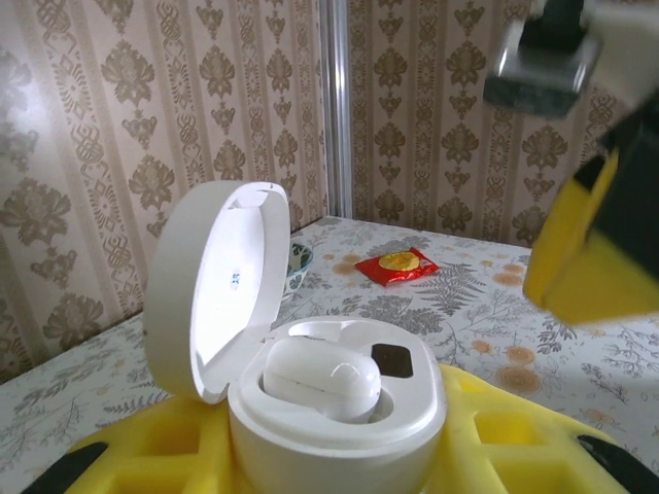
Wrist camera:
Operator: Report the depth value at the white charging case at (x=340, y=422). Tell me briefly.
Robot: About 59 mm from the camera.
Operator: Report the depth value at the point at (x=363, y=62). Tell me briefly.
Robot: About 778 mm from the camera.
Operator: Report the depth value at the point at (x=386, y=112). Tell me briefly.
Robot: About 789 mm from the camera.
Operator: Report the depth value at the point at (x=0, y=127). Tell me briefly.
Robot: About 389 mm from the camera.
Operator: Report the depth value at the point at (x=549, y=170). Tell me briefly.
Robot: About 665 mm from the camera.
